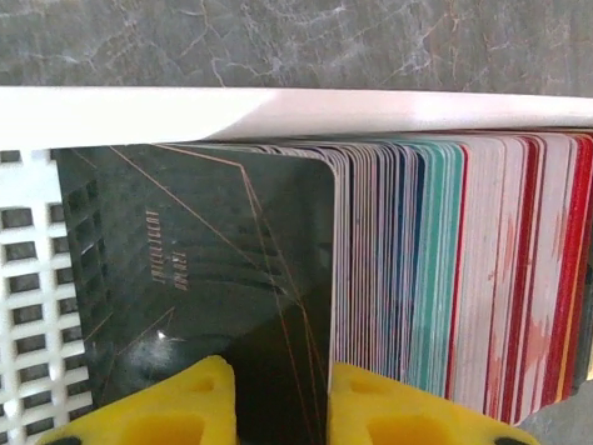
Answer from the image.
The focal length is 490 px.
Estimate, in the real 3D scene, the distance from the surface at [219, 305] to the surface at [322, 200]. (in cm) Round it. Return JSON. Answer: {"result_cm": 3}
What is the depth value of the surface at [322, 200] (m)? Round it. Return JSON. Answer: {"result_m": 0.07}
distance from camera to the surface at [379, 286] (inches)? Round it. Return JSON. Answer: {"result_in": 4}
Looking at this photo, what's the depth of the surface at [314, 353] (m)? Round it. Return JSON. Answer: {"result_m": 0.08}
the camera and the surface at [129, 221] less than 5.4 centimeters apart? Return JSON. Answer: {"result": false}
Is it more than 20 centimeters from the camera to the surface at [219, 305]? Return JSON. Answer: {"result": false}
